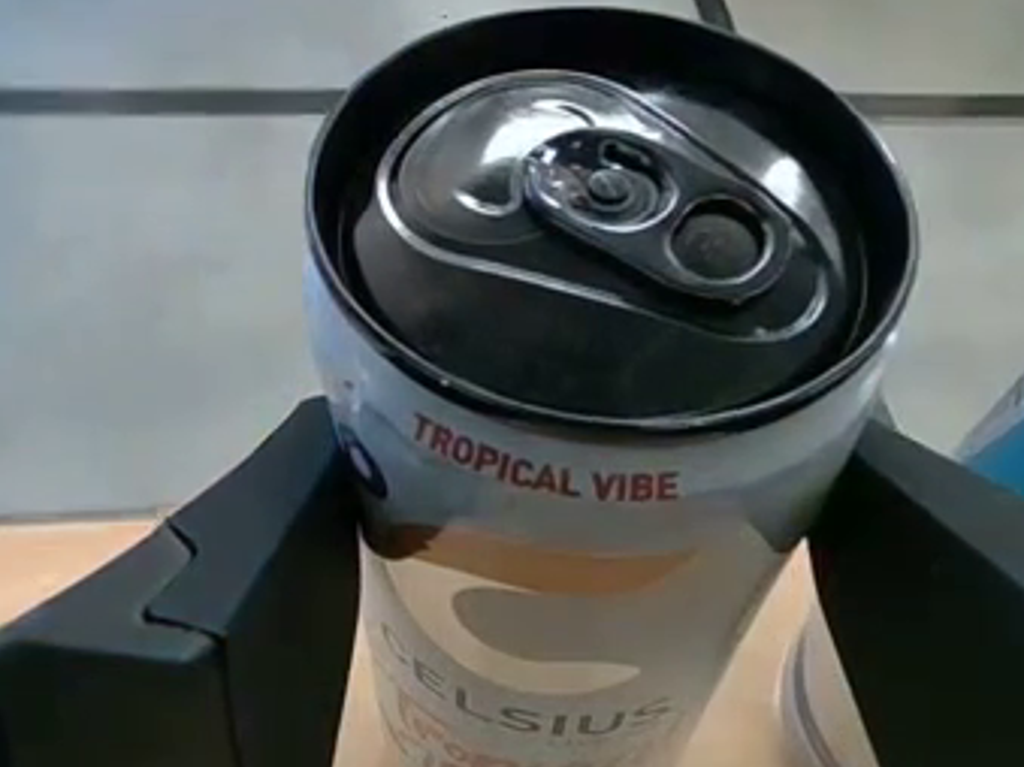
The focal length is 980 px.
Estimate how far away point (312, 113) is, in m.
1.857
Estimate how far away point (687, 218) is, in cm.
8.5
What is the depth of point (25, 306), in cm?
150.9
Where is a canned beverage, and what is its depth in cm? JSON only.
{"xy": [611, 246], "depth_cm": 8.1}
